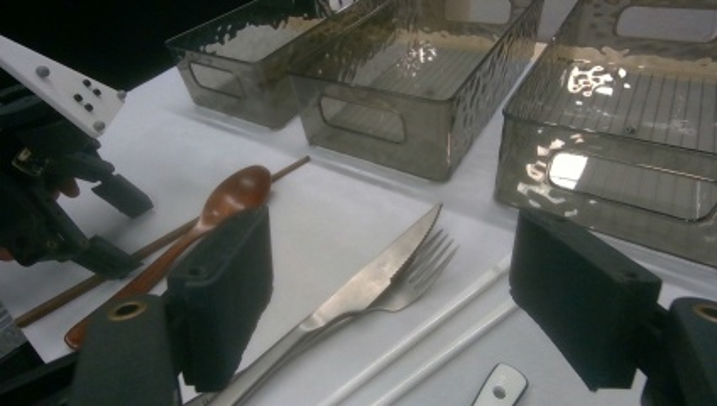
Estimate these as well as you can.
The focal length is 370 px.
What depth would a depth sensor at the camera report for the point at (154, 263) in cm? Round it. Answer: Roughly 27 centimeters from the viewpoint.
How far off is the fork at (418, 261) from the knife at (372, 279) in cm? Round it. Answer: roughly 4 centimeters
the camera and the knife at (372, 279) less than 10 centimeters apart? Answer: no
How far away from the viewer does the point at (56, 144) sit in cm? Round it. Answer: Its depth is about 22 centimeters.
